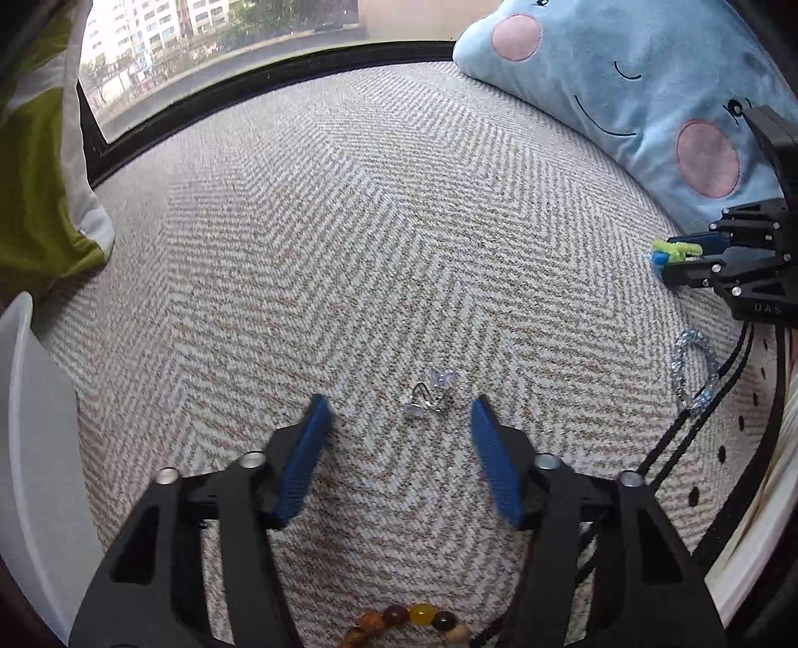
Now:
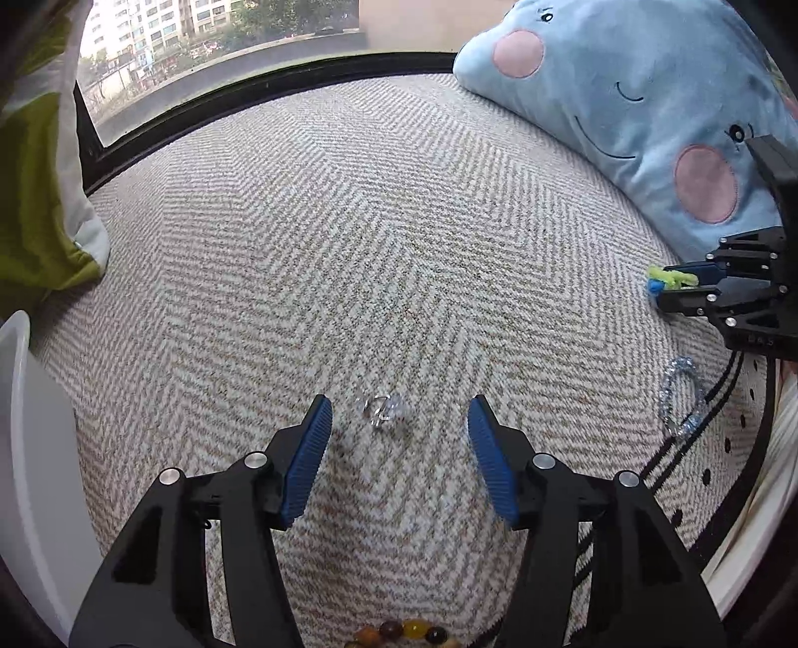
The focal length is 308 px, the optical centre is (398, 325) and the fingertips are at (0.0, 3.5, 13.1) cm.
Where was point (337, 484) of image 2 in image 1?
[339, 454]
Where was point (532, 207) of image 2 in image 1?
[535, 182]
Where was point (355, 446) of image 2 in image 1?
[358, 415]
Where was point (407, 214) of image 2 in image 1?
[409, 188]
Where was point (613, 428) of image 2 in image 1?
[626, 398]
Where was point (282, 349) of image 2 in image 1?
[283, 318]
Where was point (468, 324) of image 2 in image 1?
[473, 290]
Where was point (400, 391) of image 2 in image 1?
[405, 357]
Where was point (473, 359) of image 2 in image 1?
[479, 324]
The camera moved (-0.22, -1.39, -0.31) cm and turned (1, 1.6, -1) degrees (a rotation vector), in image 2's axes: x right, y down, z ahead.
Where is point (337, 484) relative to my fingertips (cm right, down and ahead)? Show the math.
Match in image 1: (339, 454)
Lens distortion: too large to triangulate
Depth ≈ 11.9 cm
Right of the camera ≈ -2.6 cm
Down from the camera ≈ 6.9 cm
From the fingertips = (right, down, depth) - fingertips = (-2.6, 6.9, 11.9) - (0.0, 3.5, 13.1) = (-2.6, 3.4, -1.2) cm
Between the fingers? no
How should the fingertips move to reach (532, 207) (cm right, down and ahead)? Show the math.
Match in image 1: (535, 182)
Lens distortion: too large to triangulate
Depth ≈ 21.1 cm
Right of the camera ≈ 10.5 cm
Down from the camera ≈ -9.2 cm
From the fingertips = (right, down, depth) - fingertips = (10.5, -9.2, 21.1) - (0.0, 3.5, 13.1) = (10.5, -12.7, 8.0) cm
Between the fingers? no
